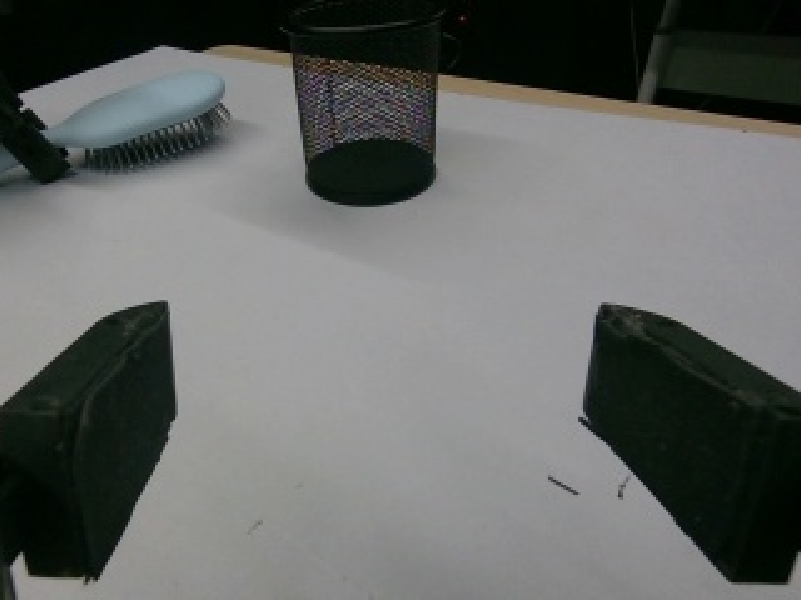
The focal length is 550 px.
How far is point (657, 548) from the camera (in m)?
0.159
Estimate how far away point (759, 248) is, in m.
0.264
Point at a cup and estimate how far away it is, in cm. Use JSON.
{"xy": [364, 43], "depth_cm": 26.4}
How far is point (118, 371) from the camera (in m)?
0.071
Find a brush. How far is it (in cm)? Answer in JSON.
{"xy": [158, 118], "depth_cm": 36.9}
